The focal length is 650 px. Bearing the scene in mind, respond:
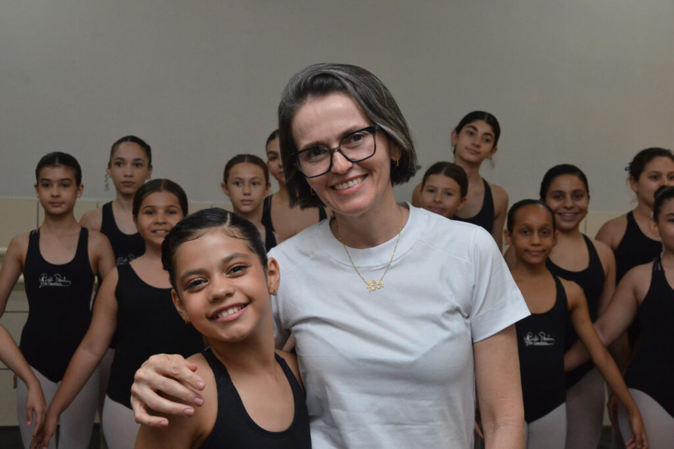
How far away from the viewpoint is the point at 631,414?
253cm

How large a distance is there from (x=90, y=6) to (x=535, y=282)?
3235mm

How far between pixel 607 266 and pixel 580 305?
0.44 m

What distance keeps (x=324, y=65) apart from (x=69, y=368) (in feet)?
5.25

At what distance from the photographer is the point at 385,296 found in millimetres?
1279

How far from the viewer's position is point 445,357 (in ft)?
4.04

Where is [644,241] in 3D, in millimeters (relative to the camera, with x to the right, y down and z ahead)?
(1516, 84, 3205)

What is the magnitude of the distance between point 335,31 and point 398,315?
3.64 m

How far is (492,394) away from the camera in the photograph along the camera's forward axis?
126cm

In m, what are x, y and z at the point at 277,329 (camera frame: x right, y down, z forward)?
(-0.13, 0.23, 1.42)

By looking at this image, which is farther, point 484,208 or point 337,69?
point 484,208

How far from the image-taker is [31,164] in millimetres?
4109

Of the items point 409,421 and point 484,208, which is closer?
point 409,421

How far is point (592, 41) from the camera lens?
16.1 feet

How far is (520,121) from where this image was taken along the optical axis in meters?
4.80

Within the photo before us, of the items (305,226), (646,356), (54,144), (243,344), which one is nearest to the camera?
(243,344)

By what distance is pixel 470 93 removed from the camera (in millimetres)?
4719

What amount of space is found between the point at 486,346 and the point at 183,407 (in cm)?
59

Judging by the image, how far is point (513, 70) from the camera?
479 cm

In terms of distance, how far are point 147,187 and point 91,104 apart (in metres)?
1.78

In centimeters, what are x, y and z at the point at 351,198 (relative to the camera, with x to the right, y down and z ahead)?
(3, -5, 124)

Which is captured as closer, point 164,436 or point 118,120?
point 164,436

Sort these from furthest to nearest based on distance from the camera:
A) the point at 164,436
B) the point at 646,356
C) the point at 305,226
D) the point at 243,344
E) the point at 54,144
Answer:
the point at 54,144 → the point at 305,226 → the point at 646,356 → the point at 243,344 → the point at 164,436
